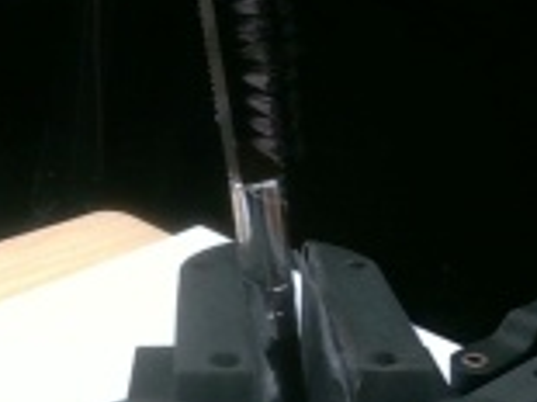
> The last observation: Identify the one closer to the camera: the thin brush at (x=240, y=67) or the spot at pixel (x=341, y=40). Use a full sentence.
Of the spot at pixel (x=341, y=40) and the thin brush at (x=240, y=67), the one nearer the lens is the thin brush at (x=240, y=67).
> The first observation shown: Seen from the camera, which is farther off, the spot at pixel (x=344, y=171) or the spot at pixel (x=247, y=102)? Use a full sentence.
As for the spot at pixel (x=344, y=171) and the spot at pixel (x=247, y=102), the farther away is the spot at pixel (x=344, y=171).
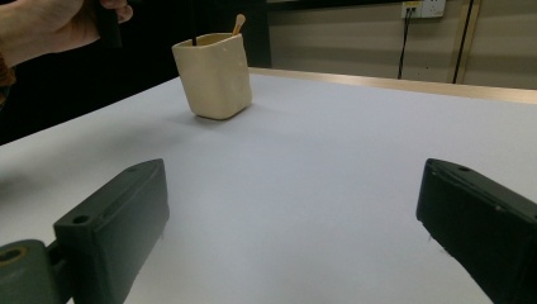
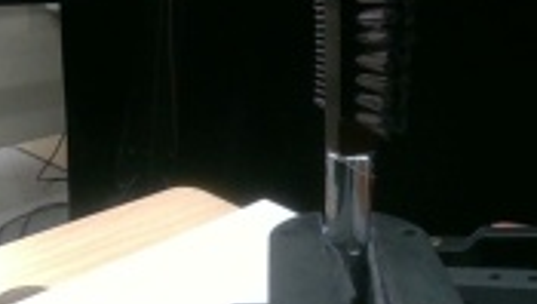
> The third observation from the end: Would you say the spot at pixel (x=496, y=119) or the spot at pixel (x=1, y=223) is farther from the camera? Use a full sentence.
Checking the spot at pixel (x=496, y=119) against the spot at pixel (x=1, y=223), the farther from the camera turns out to be the spot at pixel (x=1, y=223).
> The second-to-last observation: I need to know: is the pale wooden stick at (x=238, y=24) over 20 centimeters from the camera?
Yes
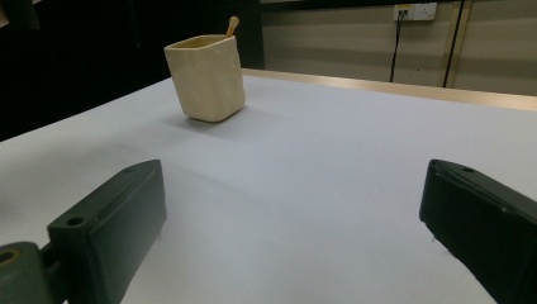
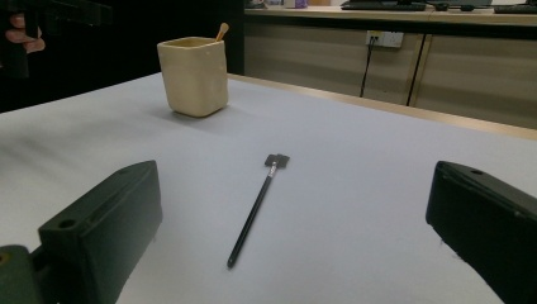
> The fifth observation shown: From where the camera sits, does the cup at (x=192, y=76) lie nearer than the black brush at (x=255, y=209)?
No
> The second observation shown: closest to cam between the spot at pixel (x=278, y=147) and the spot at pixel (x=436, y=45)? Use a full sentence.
Of the spot at pixel (x=278, y=147) and the spot at pixel (x=436, y=45), the one in front from the camera's view is the spot at pixel (x=278, y=147).
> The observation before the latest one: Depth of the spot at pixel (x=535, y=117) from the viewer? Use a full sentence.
The spot at pixel (x=535, y=117) appears at a camera distance of 31 centimeters.
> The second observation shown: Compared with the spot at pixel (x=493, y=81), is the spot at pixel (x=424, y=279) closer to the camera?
Yes
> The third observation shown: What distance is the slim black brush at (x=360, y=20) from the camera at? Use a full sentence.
As far as I can tell, the slim black brush at (x=360, y=20) is 9 centimeters from the camera.
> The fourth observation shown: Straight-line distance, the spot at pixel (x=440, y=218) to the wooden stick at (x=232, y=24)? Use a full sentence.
distance from the spot at pixel (x=440, y=218) to the wooden stick at (x=232, y=24) is roughly 37 centimeters
